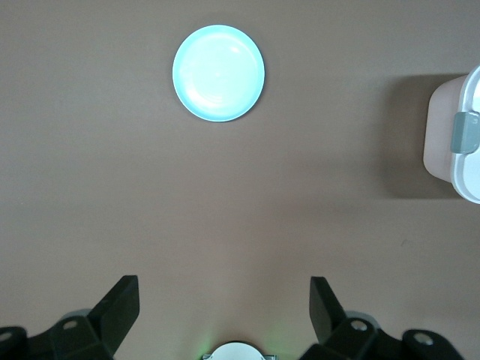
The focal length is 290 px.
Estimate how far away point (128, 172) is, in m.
0.645
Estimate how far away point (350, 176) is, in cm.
62.9
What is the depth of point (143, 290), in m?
0.701
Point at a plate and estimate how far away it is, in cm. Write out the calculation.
Location: (219, 67)
Opposite edges: (218, 25), (218, 121)
Span in the image = 121 − 25 = 96 px
Actual span ≈ 18.4 cm
Distance = focal length × actual span / span in the image = 290 × 18.4 / 96 = 55.6 cm
